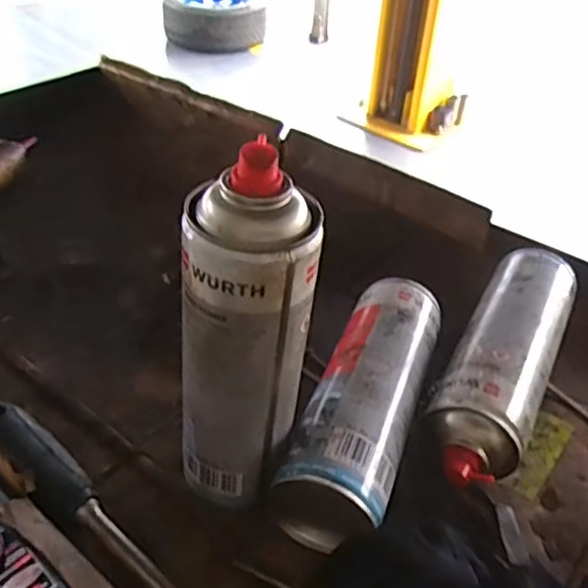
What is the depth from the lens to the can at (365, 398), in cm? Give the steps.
Edge pixels: (422, 286), (306, 547)
Actual size across the view ~ 18.9 cm
Size in the image = sqrt((422 - 306)**2 + (547 - 286)**2) = 286 px
Focal length ~ 630 px
Depth = focal length * actual size / size in the image = 630 * 18.9 / 286 = 41.6 cm
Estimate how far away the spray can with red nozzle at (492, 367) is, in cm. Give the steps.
Edge pixels: (537, 248), (458, 485)
Actual size across the view ~ 18.2 cm
Size in the image = sqrt((537 - 458)**2 + (485 - 248)**2) = 250 px
Depth = focal length * actual size / size in the image = 630 * 18.2 / 250 = 45.9 cm
